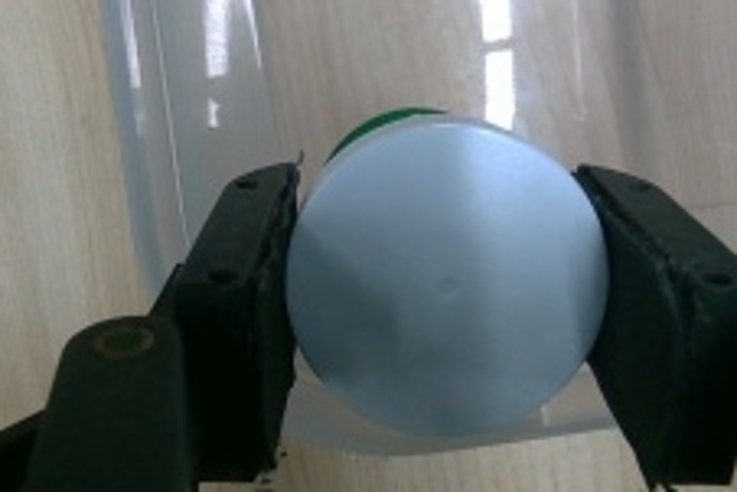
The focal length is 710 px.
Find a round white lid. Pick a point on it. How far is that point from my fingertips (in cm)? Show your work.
Where the fingertips would meet: at (429, 216), depth ≈ 11.2 cm
Round white lid: at (448, 242), depth ≈ 8.6 cm
Ahead = object depth - fingertip depth = 8.6 - 11.2 = -2.6 cm
Right of the fingertips ≈ 0.0 cm
Down from the fingertips ≈ 0.2 cm
Distance = √(ahead² + right² + down²) = √((-2.6)² + 0.0² + 0.2²) = 2.6 cm
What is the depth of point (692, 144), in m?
0.193
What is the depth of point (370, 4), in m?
0.188
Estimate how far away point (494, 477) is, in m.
0.203
